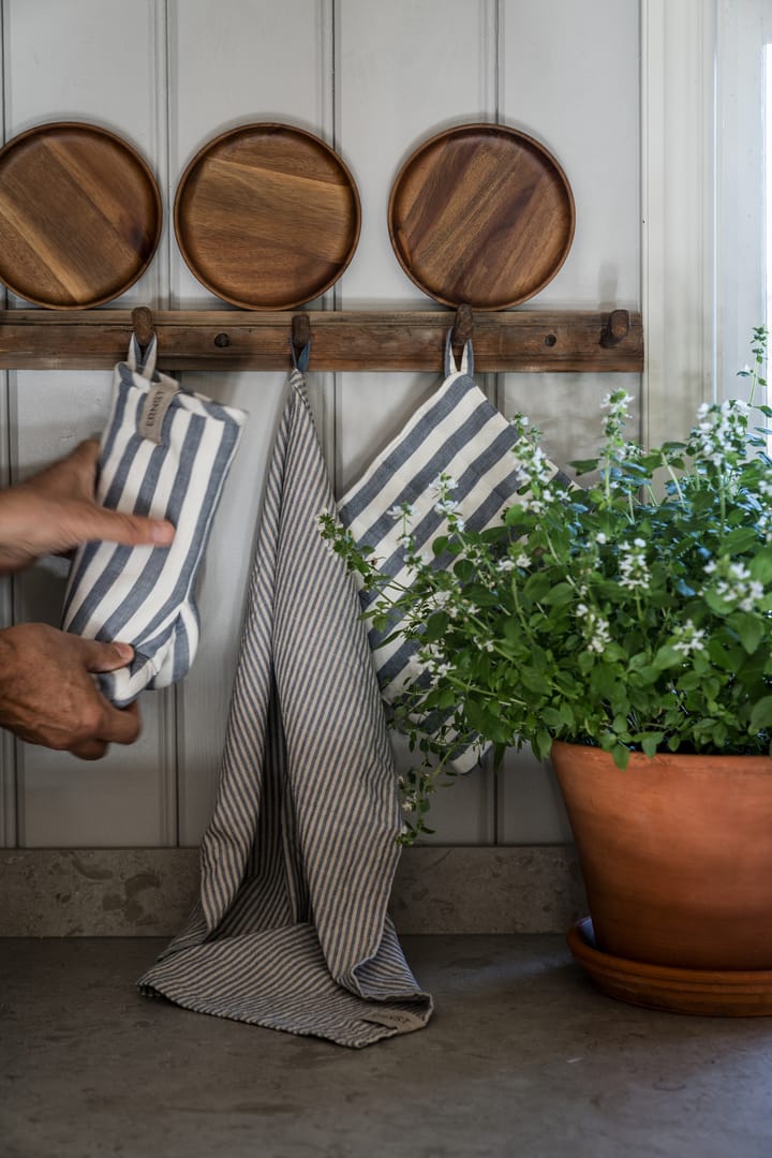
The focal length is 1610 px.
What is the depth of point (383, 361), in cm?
172.6
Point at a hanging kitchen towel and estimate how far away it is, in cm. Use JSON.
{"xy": [301, 797], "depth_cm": 163.5}
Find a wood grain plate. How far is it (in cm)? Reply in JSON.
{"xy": [481, 217], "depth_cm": 174.7}
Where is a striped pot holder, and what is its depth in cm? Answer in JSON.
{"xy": [411, 478], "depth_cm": 171.1}
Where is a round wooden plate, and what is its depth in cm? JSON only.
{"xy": [267, 216], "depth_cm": 173.6}
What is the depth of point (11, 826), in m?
1.746
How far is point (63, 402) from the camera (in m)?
1.742
